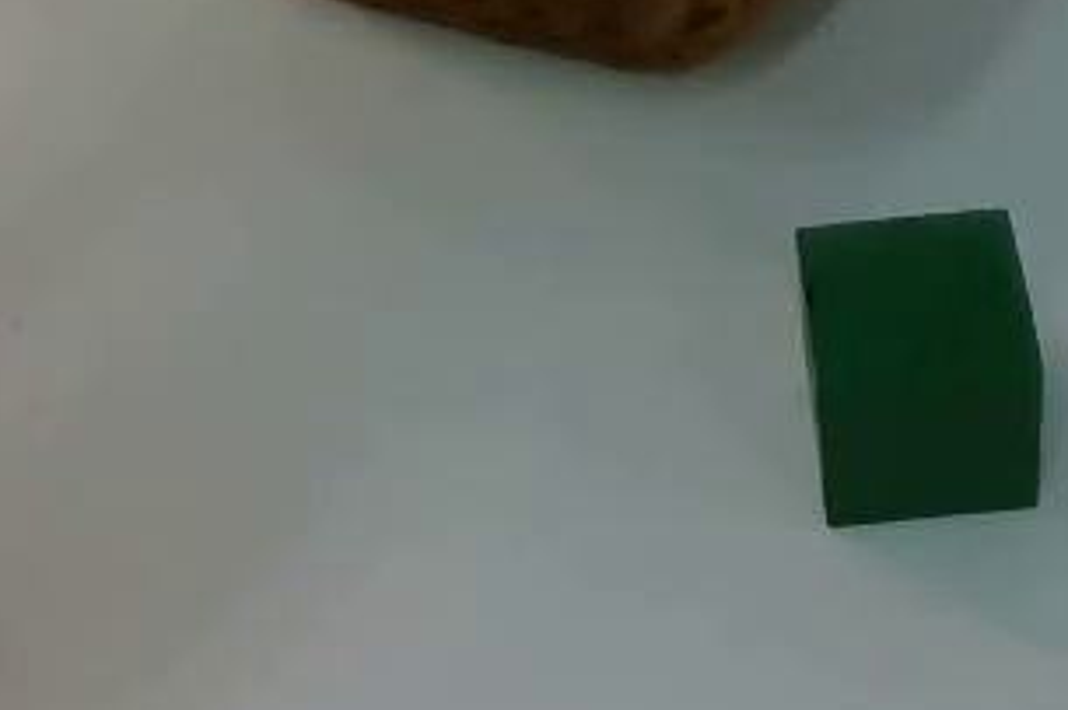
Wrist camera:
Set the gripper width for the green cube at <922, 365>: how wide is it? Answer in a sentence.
The physical width of the green cube at <922, 365> comes out to 4.9cm.

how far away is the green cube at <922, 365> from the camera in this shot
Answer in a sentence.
The green cube at <922, 365> lies at roughly 45.4cm from the camera.

